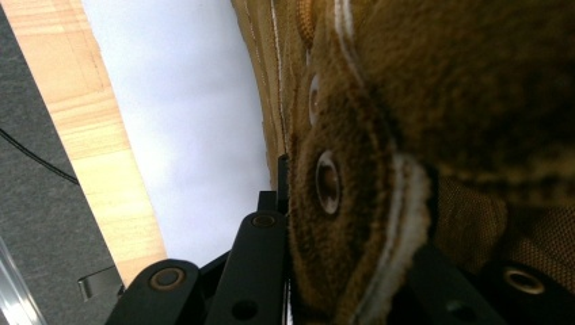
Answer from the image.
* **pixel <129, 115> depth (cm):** 17.3
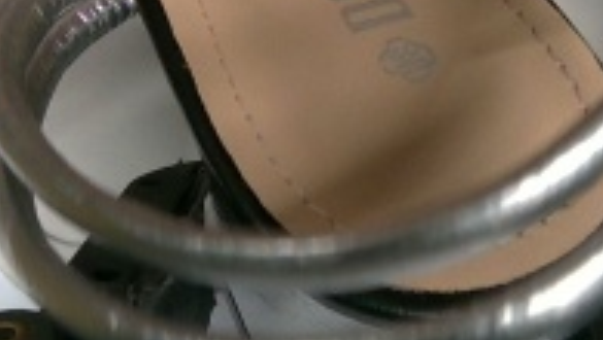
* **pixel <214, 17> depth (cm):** 8.6
